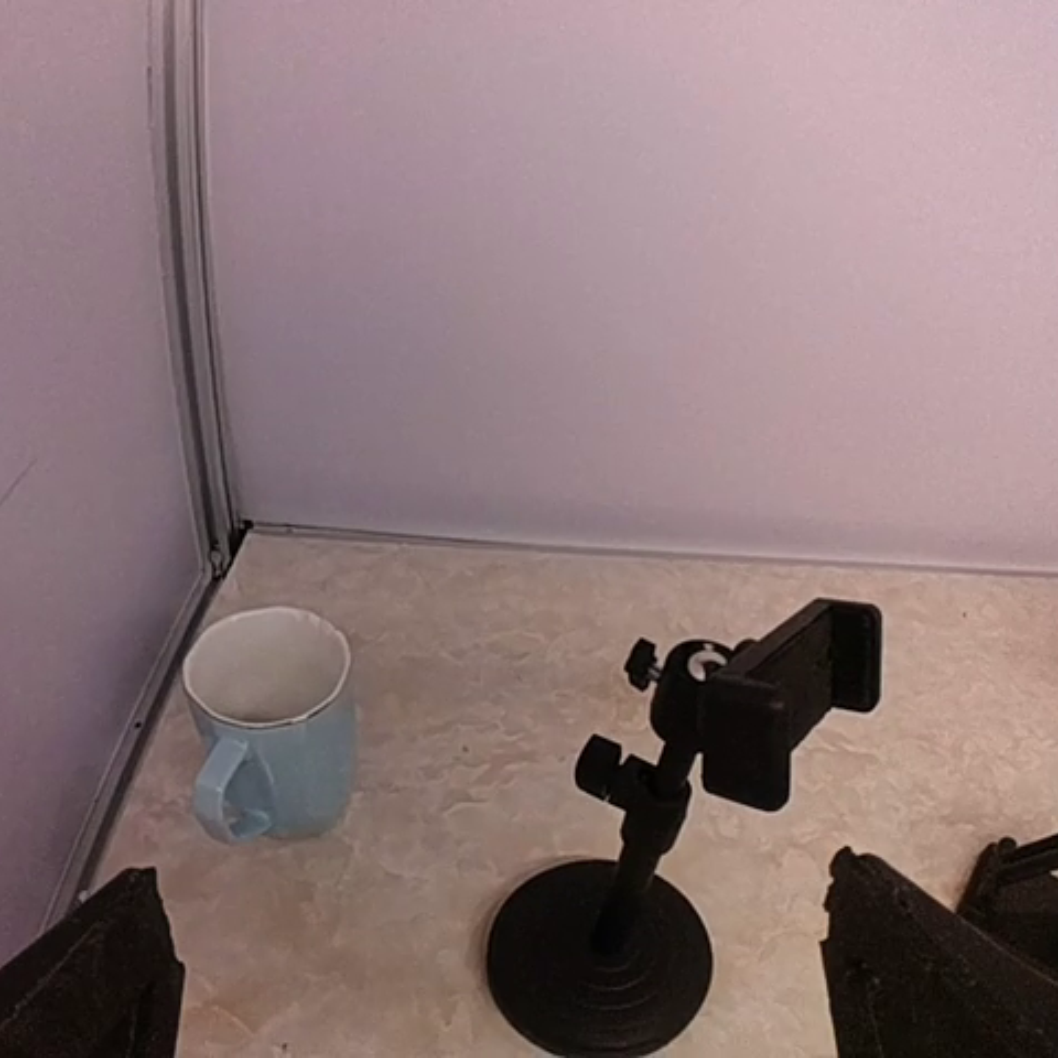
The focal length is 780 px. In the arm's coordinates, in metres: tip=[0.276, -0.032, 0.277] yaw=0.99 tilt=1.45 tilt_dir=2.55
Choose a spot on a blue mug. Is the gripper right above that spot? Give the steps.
Blue mug: at (270, 671)
Going straight down, the gripper lands: below the picture
Error right in the picture ≈ -0.104 m
Error up in the picture ≈ 0.238 m
Picture right, in the arm's axes = (cos(yaw), sin(yaw)) = (cos(0.99), sin(0.99)) = (0.549, 0.836)
Picture up, in the arm's axes = (-sin(yaw), cos(yaw)) = (-0.836, 0.549)
Move = error right × picture right + error up × picture up = -0.104 × (0.549, 0.836) + 0.238 × (-0.836, 0.549) = (-0.256, 0.044) m
Target = tip + move = (0.276, -0.032) + (-0.256, 0.044) = (0.020, 0.012) m
Length of the move = √((-0.256)² + 0.044²) = 0.260 m
Lined up (within 0.02 m)? 0.260 ≥ 0.02, so no
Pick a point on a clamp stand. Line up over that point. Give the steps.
Clamp stand: at (598, 948)
Going straight down, the gripper lands: below the picture
Error right in the picture ≈ 0.066 m
Error up in the picture ≈ 0.116 m
Picture right, in the arm's axes = (cos(yaw), sin(yaw)) = (cos(0.99), sin(0.99)) = (0.549, 0.836)
Picture up, in the arm's axes = (-sin(yaw), cos(yaw)) = (-0.836, 0.549)
Move = error right × picture right + error up × picture up = 0.066 × (0.549, 0.836) + 0.116 × (-0.836, 0.549) = (-0.061, 0.119) m
Target = tip + move = (0.276, -0.032) + (-0.061, 0.119) = (0.215, 0.087) m
Length of the move = √((-0.061)² + 0.119²) = 0.134 m
Already lined up (within 0.02 m)? 0.134 ≥ 0.02, so no
